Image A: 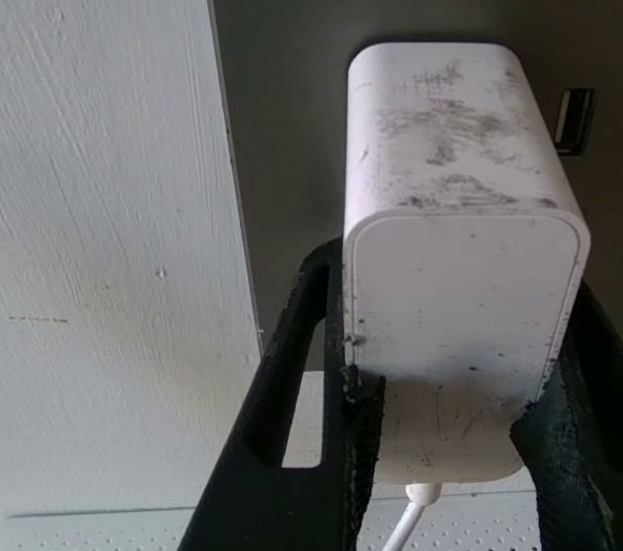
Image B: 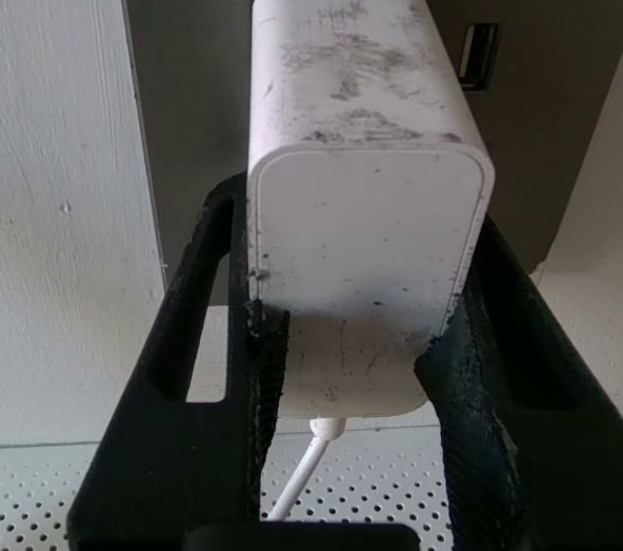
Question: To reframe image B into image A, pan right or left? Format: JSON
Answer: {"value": "left"}

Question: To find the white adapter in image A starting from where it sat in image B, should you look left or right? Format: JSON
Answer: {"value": "right"}

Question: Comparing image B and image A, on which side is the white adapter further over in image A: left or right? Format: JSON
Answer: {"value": "right"}

